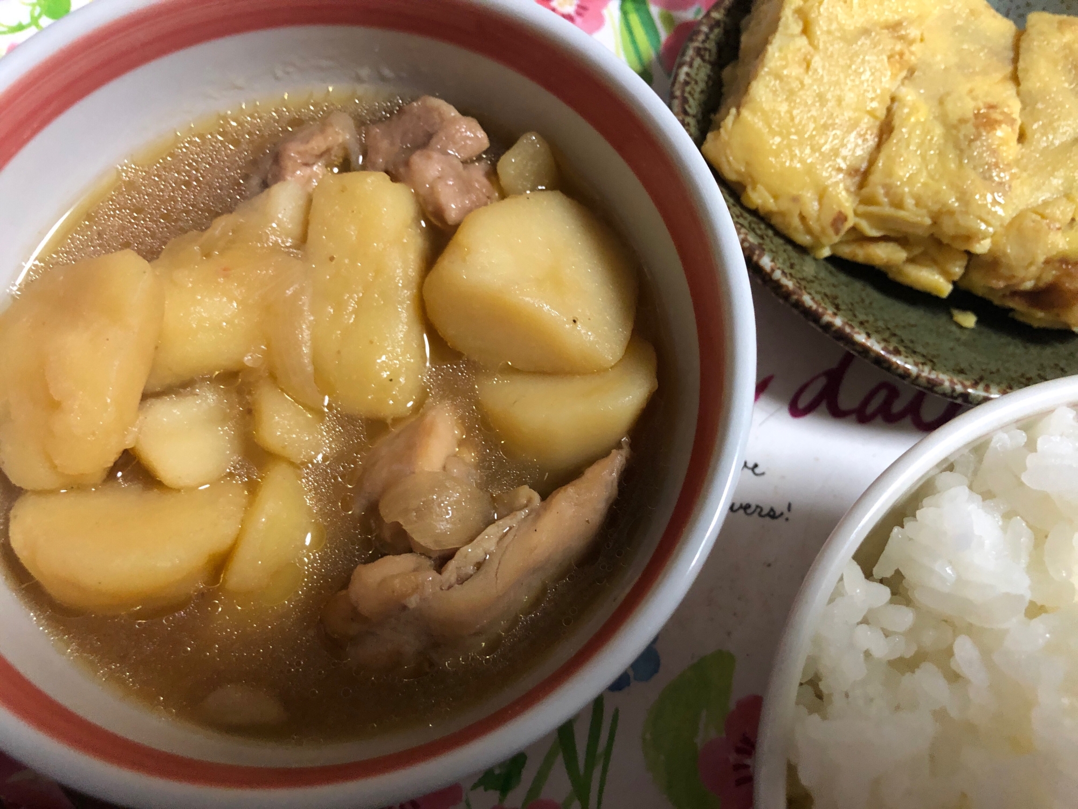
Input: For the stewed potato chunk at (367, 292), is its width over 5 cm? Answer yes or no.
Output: no
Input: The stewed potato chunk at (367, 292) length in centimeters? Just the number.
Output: 4.6
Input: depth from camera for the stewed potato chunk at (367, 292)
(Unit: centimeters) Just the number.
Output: 18.6
